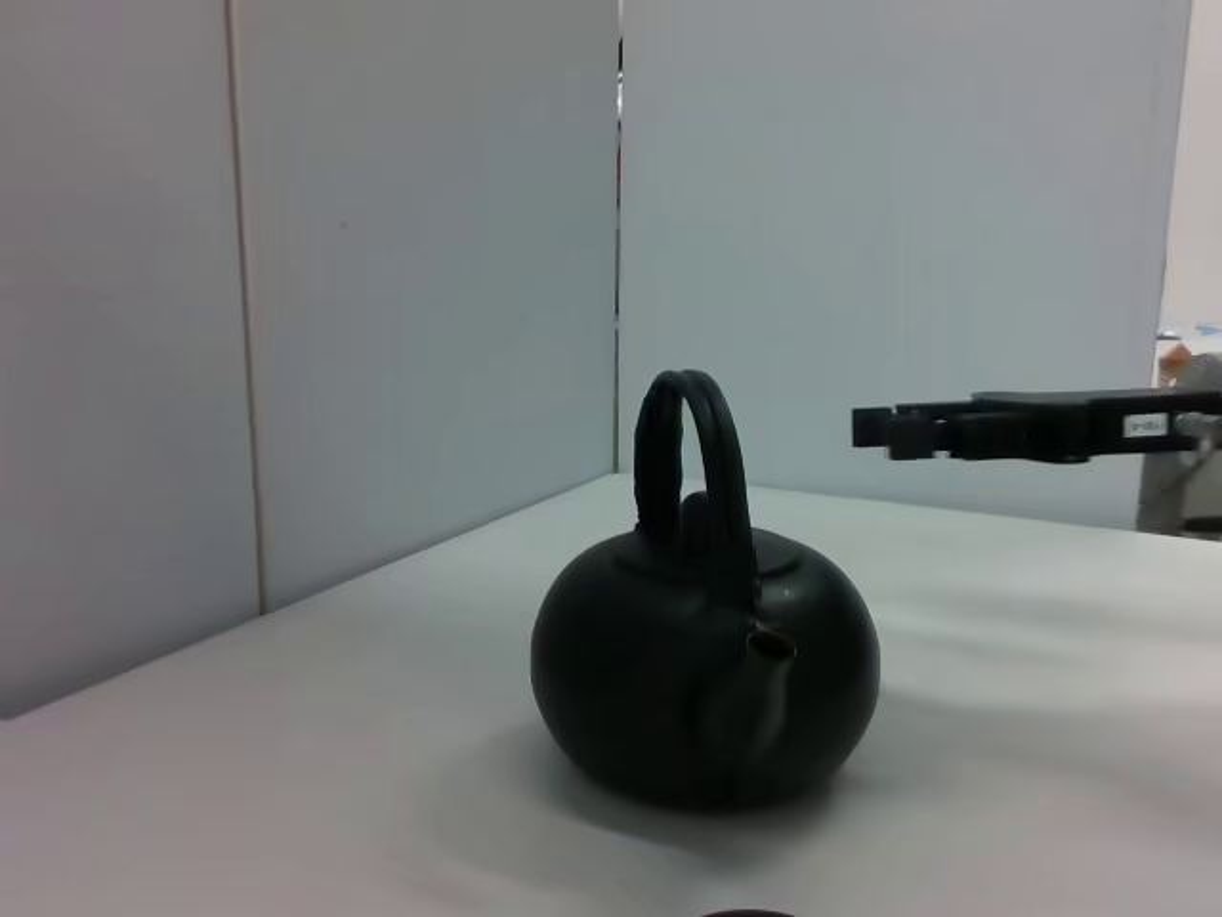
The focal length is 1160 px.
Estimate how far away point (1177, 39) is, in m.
0.74
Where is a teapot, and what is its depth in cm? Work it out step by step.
Pixel: (705, 669)
Endpoints: (590, 549), (877, 692)
Apparent size = √((877 − 590)² + (692 − 549)²) = 321 px
Actual size ≈ 11.4 cm
Depth = focal length × actual size / apparent size = 1160 × 11.4 / 321 = 41.2 cm
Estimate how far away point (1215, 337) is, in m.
2.29
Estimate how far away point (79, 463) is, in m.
0.52
